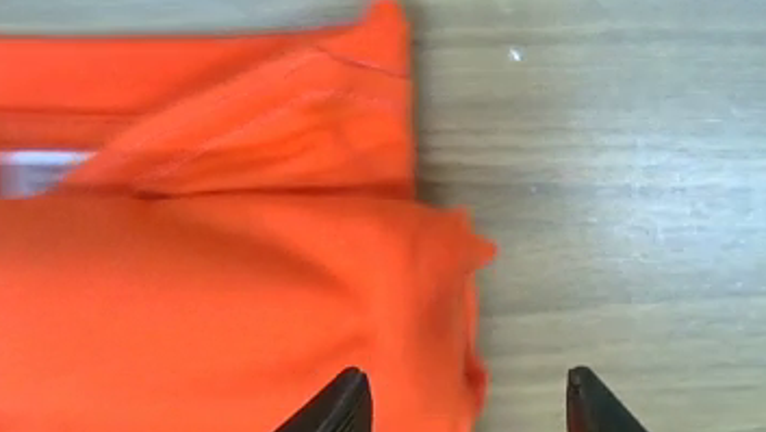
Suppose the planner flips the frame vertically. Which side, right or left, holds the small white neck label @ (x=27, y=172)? left
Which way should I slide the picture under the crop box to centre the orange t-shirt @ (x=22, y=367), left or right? right
